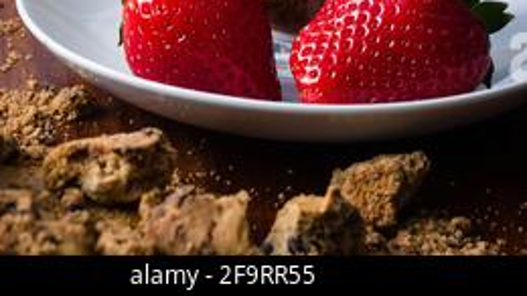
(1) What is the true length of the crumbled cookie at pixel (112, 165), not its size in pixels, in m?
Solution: 0.029
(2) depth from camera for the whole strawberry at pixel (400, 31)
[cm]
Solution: 63.6
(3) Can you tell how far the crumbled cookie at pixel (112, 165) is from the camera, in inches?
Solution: 24.2
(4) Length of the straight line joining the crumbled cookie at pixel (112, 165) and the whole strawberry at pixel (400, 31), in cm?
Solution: 7.5
